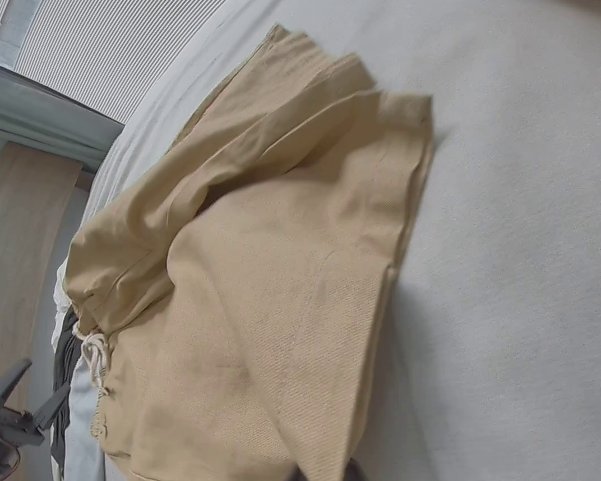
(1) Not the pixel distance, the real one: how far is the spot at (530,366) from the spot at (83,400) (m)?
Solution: 0.534
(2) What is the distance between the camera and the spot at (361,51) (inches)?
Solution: 7.2
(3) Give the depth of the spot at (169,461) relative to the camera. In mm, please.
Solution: 112
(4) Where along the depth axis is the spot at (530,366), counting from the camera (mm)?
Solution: 67
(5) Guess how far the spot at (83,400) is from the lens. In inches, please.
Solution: 13.6
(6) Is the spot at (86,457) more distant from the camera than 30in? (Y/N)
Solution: N
